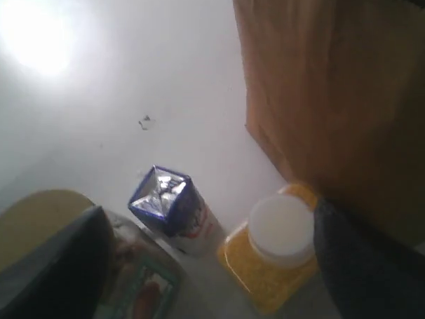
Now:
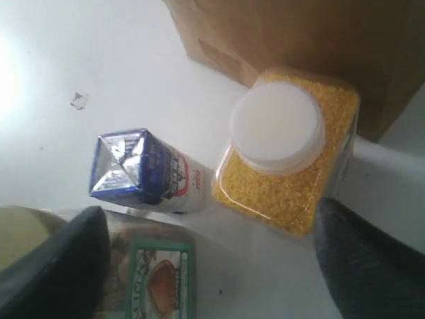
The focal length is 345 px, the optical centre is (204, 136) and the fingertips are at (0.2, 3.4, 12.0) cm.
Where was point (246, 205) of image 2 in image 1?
[237, 274]
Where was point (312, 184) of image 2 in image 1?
[291, 281]
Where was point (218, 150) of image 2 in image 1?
[235, 218]
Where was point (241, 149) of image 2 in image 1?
[250, 232]
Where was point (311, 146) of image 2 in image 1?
[300, 255]
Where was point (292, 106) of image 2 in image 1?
[298, 220]
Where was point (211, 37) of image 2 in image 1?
[268, 129]
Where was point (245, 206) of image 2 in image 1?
[236, 274]
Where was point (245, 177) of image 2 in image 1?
[246, 253]
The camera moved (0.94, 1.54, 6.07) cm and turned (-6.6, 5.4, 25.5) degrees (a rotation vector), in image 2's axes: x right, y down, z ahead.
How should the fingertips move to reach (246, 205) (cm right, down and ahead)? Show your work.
Same point in image 1: (237, 274)
Lens distortion: small
With the camera's turn undone = (237, 274) rotated by (6.6, -5.4, -25.5) degrees = (250, 211)
Shift in y = 211 − 205 = 6 px, too small to triangulate
Depth ≈ 17.4 cm
Right of the camera = (x − centre x) × depth / focal length = (246 − 204) × 17.4 / 345 = 2.1 cm
Down from the camera = (y − centre y) × depth / focal length = (205 − 136) × 17.4 / 345 = 3.5 cm
From the fingertips = (right, down, depth) − fingertips = (2.1, 3.5, 17.4) − (0.2, 3.4, 12.0) = (1.9, 0.1, 5.4) cm
Would the fingertips close on that exact spot? no
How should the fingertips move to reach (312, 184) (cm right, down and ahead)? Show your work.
Same point in image 1: (291, 281)
Lens distortion: small
With the camera's turn undone = (291, 281) rotated by (6.6, -5.4, -25.5) degrees = (298, 193)
Shift in x = 298 − 312 = -14 px
Pixels from centre = 298 − 204 = 94 px
Depth = (focal length × move right − pixels from centre × move ahead) / shift = (345 × 0.94 − 94 × 6.07) / (-14) = (324.3 − 570.58) / (-14) = -246.28 / (-14) = 17.6 cm
Right of the camera = (x − centre x) × depth / focal length = (312 − 204) × 17.6 / 345 = 5.5 cm
Down from the camera = (y − centre y) × depth / focal length = (184 − 136) × 17.6 / 345 = 2.4 cm
From the fingertips = (right, down, depth) − fingertips = (5.5, 2.4, 17.6) − (0.2, 3.4, 12.0) = (5.3, -1.0, 5.6) cm
Would the fingertips close on that exact spot? no
